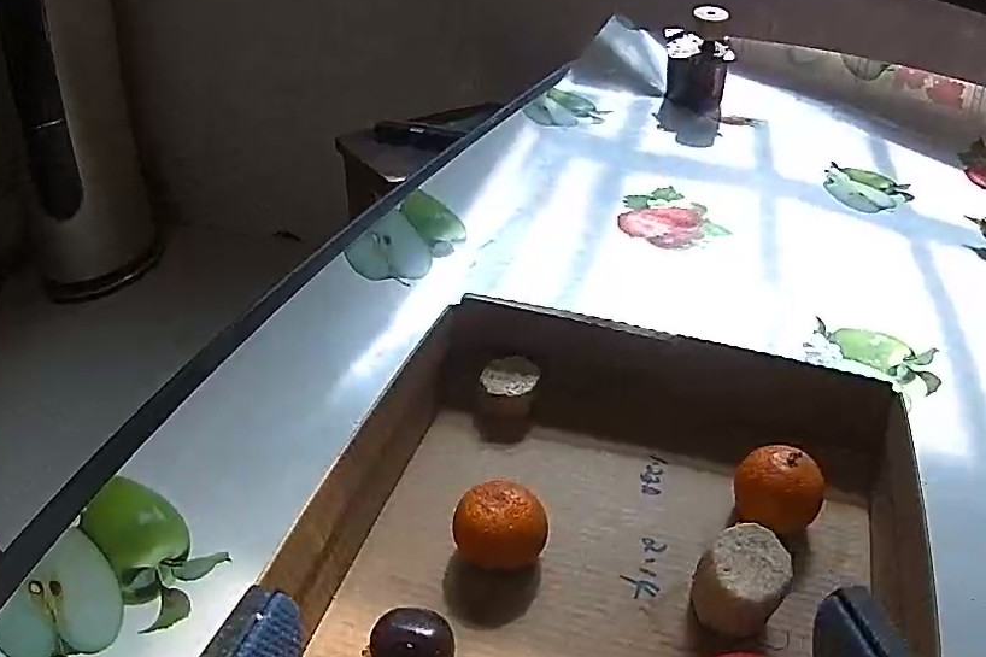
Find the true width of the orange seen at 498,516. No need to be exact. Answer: Something like 0.03 m.
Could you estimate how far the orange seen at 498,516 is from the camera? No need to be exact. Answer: 0.25 m or so.
